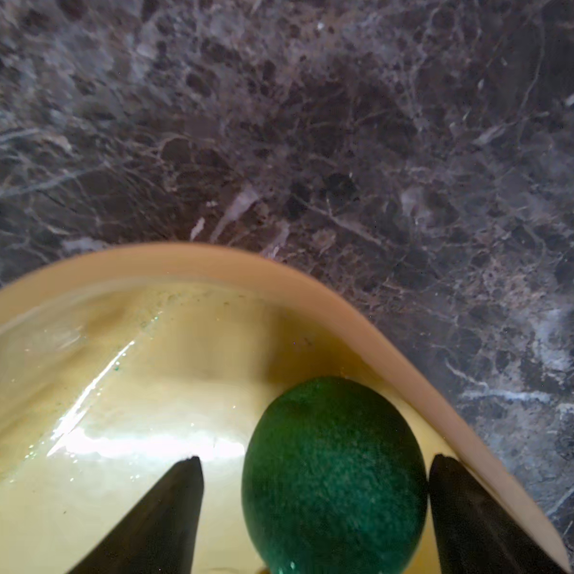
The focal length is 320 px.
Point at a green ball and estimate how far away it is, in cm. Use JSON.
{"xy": [332, 471], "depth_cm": 8.1}
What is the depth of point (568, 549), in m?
0.179
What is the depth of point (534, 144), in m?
0.127
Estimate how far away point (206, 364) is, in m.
0.120
